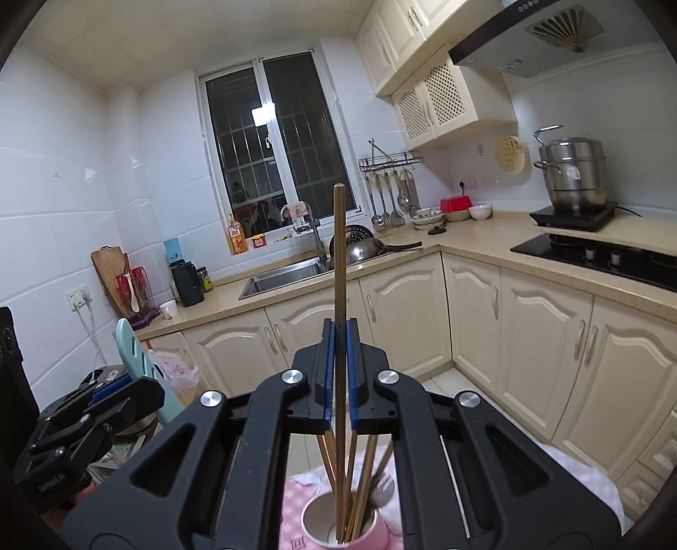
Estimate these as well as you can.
Question: Camera-wise, the knife near (x=135, y=355) or the sink near (x=287, y=271), which is closer?
Answer: The knife

Question: the spot at pixel (x=218, y=264) further from lens than the spot at pixel (x=498, y=279)
Reply YES or NO.
Answer: YES

Question: Tell me the distance between the camera and the spot at pixel (x=327, y=311).
Answer: Roughly 1.137 metres

Question: distance from the sink near (x=287, y=271) to the knife near (x=135, y=355)?
Answer: Roughly 1.380 metres

Question: Camera distance of the spot at pixel (x=253, y=348)?
Answer: Roughly 1.094 metres

